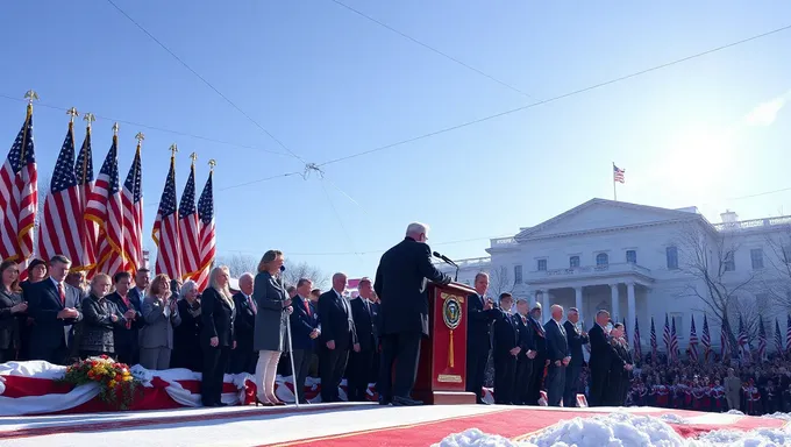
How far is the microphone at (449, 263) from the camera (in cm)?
716.0
